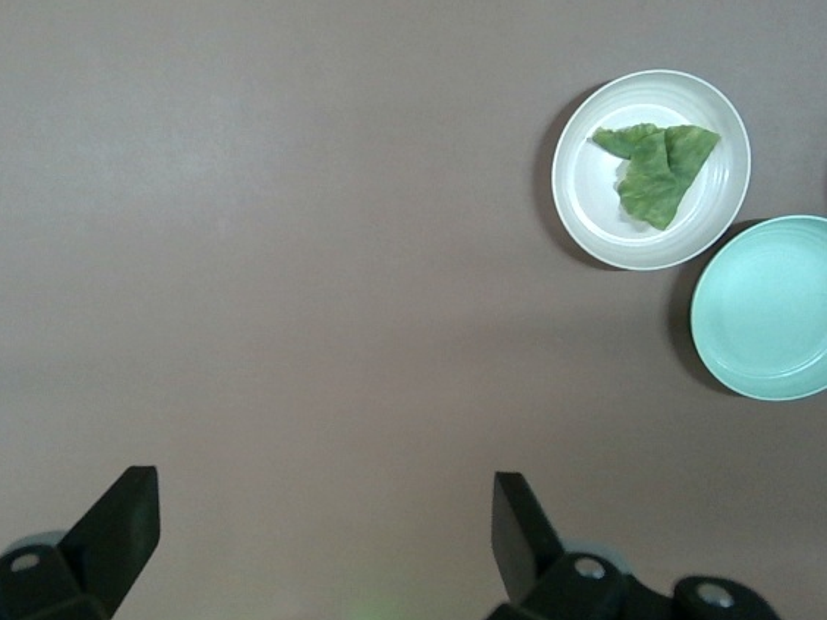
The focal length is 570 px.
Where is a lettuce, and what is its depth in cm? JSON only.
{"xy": [666, 157], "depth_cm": 56.6}
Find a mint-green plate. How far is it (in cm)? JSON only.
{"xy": [760, 296], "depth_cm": 60.4}
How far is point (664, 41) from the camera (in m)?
0.570
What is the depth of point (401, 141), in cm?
59.0
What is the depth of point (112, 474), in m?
0.658
